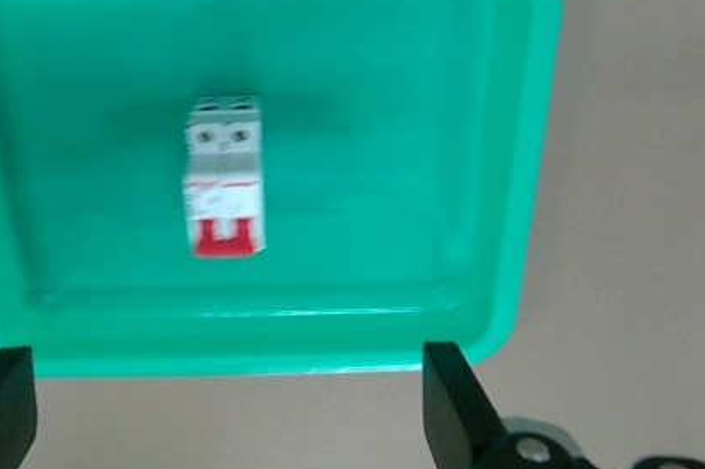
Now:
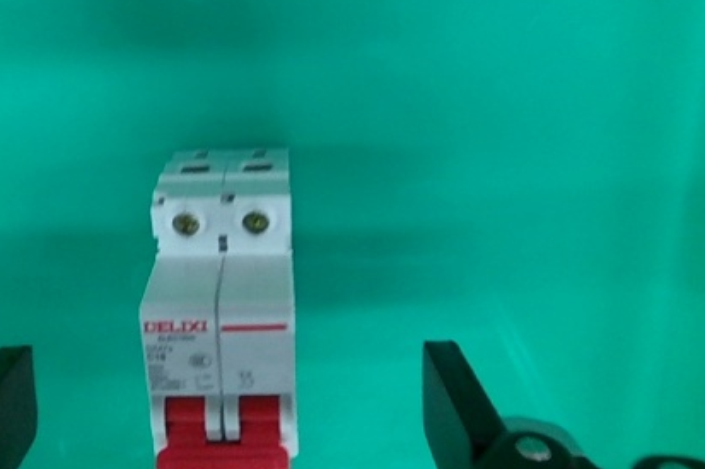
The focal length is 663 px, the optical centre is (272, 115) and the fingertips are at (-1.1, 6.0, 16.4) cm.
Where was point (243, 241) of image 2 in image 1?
[234, 145]
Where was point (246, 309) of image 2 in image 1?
[236, 176]
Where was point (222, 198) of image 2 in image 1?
[223, 123]
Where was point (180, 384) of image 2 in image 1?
[203, 213]
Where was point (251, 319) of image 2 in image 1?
[239, 180]
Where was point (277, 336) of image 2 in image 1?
[252, 188]
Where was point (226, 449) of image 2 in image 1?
[225, 243]
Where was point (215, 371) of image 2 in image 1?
[221, 206]
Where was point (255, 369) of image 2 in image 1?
[241, 204]
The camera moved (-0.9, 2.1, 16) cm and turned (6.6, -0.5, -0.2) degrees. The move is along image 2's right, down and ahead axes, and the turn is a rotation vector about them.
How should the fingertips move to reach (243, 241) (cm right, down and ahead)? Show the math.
Same point in image 1: (234, 145)
Lens distortion: small
Corrected for the turn = (234, 145) rotated by (-6.6, 0.5, 0.2) degrees = (239, 222)
Disparity in y = 222 − 241 = -19 px
Pixels from centre = 222 − 115 = 107 px
Depth = (focal length × move down − pixels from centre × move ahead) / disparity = (663 × 2.1 − 107 × 16) / (-19) = (1392.3 − 1712) / (-19) = -319.7 / (-19) = 16.8 cm
Right of the camera = (x − centre x) × depth / focal length = (243 − 272) × 16.8 / 663 = -0.7 cm
Down from the camera = (y − centre y) × depth / focal length = (241 − 115) × 16.8 / 663 = 3.2 cm
Offset = (right, down, depth) − fingertips = (-0.7, 3.2, 16.8) − (-1.1, 6.0, 16.4) = (0.4, -2.8, 0.4) cm
Between the fingers? no
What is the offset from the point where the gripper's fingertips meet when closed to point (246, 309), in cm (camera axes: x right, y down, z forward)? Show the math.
Same point in image 1: (236, 176)
Lens distortion: small
Corrected for the turn = (236, 176) rotated by (-6.6, 0.5, 0.2) degrees = (241, 254)
Disparity in y = 254 − 309 = -55 px
Pixels from centre = 254 − 115 = 139 px
Depth = (focal length × move down − pixels from centre × move ahead) / disparity = (663 × 2.1 − 139 × 16) / (-55) = (1392.3 − 2224) / (-55) = -831.7 / (-55) = 15.1 cm
Right of the camera = (x − centre x) × depth / focal length = (246 − 272) × 15.1 / 663 = -0.6 cm
Down from the camera = (y − centre y) × depth / focal length = (309 − 115) × 15.1 / 663 = 4.4 cm
Offset = (right, down, depth) − fingertips = (-0.6, 4.4, 15.1) − (-1.1, 6.0, 16.4) = (0.5, -1.6, -1.3) cm
Between the fingers? maybe
